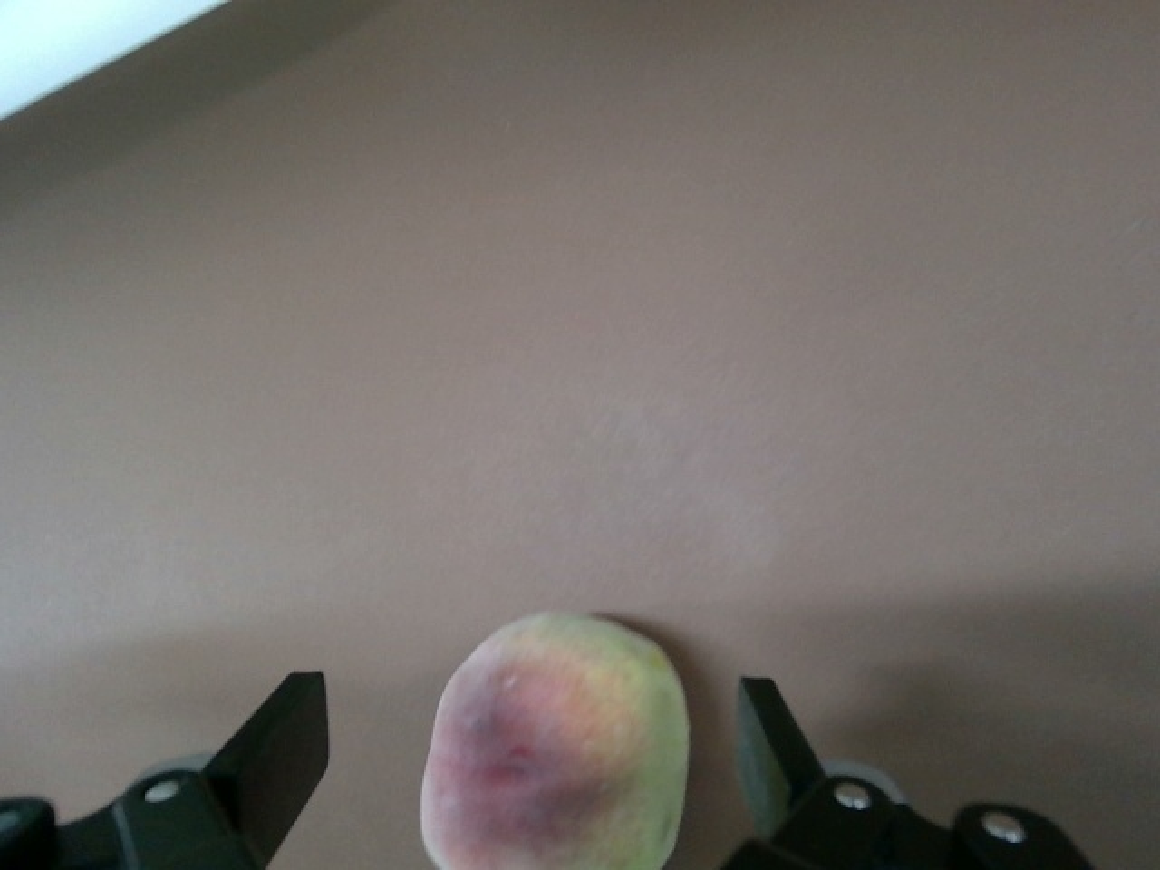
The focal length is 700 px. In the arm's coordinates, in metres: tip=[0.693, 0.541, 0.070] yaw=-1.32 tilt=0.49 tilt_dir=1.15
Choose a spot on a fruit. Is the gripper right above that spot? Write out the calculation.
Fruit: pixel (557, 762)
Where the gripper would land: (554, 686)
Offset right in the image: about 0.002 m
Offset up in the image: about -0.017 m
Image right, in the arm's axes = (cos(yaw), sin(yaw)) = (cos(-1.32), sin(-1.32)) = (0.248, -0.969)
Image up, in the arm's axes = (-sin(yaw), cos(yaw)) = (0.969, 0.248)
Move = offset right * image right + offset up * image up = 0.002 * (0.248, -0.969) + (-0.017) * (0.969, 0.248) = (-0.016, -0.006) m
Target = tip + move = (0.693, 0.541) + (-0.016, -0.006) = (0.677, 0.535) m
Distance to move = sqrt((-0.016)^2 + (-0.006)^2) = 0.017 m
Lined up (within 0.02 m)? 0.017 < 0.02, so yes
